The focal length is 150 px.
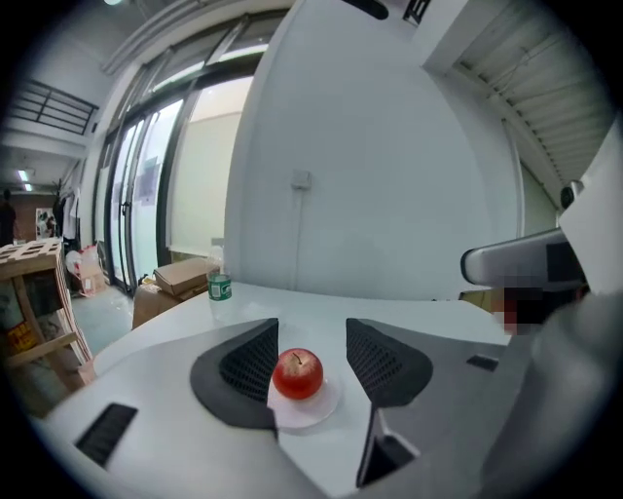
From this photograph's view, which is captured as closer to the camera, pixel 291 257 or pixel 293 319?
pixel 293 319

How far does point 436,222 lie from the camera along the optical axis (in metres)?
0.647

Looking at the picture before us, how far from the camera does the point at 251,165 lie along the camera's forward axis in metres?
0.630

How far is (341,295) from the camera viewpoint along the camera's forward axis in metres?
0.691

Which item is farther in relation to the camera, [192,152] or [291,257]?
[192,152]

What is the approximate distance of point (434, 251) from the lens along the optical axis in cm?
65.7

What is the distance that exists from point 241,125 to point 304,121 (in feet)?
1.057

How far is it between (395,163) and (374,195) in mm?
215

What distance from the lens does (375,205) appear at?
0.646 m

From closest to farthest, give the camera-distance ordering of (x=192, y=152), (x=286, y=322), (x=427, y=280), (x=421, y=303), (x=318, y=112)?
(x=286, y=322)
(x=421, y=303)
(x=318, y=112)
(x=427, y=280)
(x=192, y=152)

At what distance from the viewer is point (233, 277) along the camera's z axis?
66.5cm

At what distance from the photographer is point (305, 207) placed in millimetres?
654

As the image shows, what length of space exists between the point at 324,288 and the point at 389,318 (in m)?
0.328

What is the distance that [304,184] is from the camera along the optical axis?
63.3 cm

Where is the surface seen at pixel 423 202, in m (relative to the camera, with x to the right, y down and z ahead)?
(0.572, -0.234, 0.637)

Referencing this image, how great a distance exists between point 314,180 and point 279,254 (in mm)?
381

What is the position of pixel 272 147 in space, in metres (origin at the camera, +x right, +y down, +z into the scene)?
(-0.199, -0.485, 0.618)
